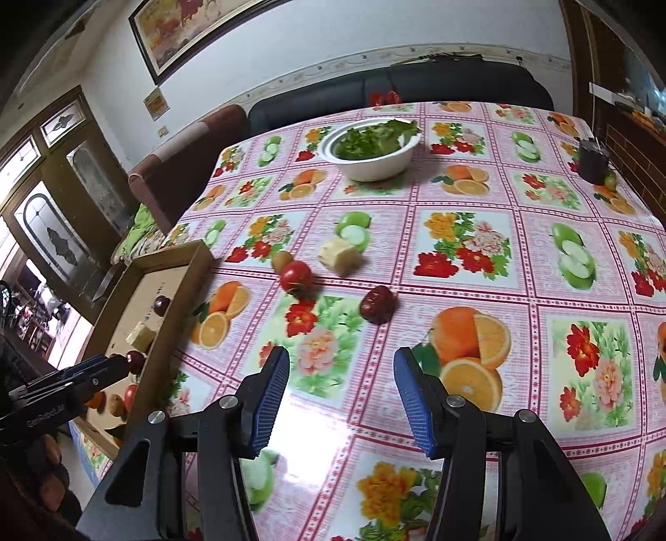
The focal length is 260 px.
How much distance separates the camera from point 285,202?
14.48 inches

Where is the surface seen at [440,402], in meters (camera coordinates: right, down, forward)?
(0.034, 0.040, 0.076)

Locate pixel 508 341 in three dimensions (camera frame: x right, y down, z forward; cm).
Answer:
(12.5, 4.0, 15.8)

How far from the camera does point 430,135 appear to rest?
359mm

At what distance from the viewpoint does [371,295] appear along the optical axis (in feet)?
0.66

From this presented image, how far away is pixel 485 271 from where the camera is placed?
201 millimetres

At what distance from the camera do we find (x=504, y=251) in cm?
20.7

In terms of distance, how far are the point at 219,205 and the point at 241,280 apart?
24.4 centimetres

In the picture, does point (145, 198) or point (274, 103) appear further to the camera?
point (274, 103)

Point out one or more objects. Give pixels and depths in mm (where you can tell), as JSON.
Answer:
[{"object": "dark cup", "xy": [592, 161]}, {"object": "flowery tablecloth", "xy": [520, 258], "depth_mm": 196}, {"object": "black sofa", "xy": [437, 85], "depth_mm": 930}]

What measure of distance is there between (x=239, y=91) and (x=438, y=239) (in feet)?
6.56

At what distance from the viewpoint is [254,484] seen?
13.9cm

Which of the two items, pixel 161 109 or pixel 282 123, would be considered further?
pixel 161 109

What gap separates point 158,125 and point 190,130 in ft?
3.98

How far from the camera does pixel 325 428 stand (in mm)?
160

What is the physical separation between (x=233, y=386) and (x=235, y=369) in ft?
0.05

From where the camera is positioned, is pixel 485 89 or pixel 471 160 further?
pixel 485 89

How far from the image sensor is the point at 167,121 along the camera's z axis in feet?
5.40
